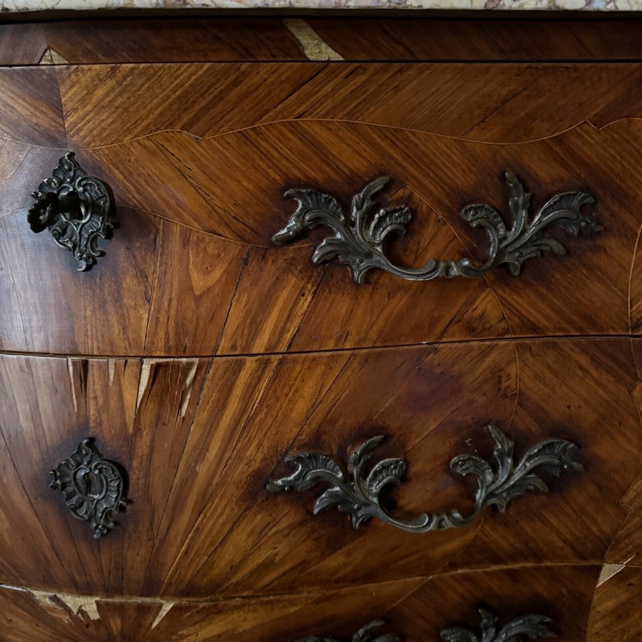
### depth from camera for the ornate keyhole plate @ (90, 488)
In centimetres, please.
The ornate keyhole plate @ (90, 488) sits about 53.0 cm away.

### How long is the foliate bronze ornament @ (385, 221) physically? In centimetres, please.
Around 18.3 cm long.

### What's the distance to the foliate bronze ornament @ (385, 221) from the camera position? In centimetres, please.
Close to 50.9 cm.

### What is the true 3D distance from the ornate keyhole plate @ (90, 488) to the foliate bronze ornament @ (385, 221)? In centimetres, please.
Roughly 22.9 cm.

